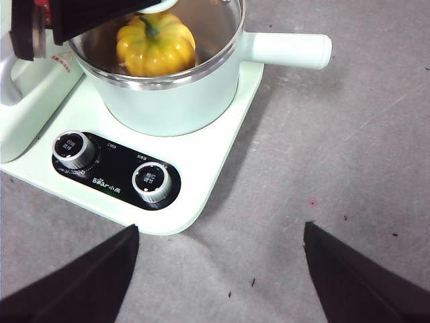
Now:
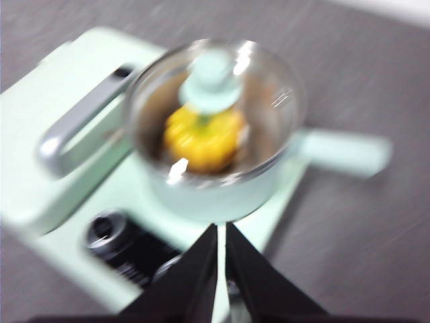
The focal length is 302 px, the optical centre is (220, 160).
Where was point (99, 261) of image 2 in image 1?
[69, 178]
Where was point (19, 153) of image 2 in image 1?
out of view
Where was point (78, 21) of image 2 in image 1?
out of view
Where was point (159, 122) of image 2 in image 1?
[109, 40]
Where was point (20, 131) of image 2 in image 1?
out of view
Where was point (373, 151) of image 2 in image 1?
[320, 43]
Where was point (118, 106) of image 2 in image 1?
hidden
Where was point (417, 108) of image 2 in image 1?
[370, 15]
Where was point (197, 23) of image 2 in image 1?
out of view
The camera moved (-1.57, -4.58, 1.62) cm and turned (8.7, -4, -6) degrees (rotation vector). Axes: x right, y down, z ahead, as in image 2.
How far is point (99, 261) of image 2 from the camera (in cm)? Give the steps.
Match in image 1: (69, 178)
Lens distortion: small
With the camera's turn undone = (69, 178) rotated by (-8.7, 4, 6) degrees = (89, 209)
Parallax in y = 209 − 261 = -52 px
Pixels from centre = 209 − 160 = 49 px
Depth = (focal length × move down − pixels from centre × move ahead) ÷ parallax = (302 × (-4.58) − 49 × 1.62) ÷ (-52) = (-1383.16 − 79.38) ÷ (-52) = -1462.54 ÷ (-52) = 28.1 cm
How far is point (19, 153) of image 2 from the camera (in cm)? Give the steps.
Match in image 1: out of view, so can't triangulate
Depth by eye ≈ 31.3 cm
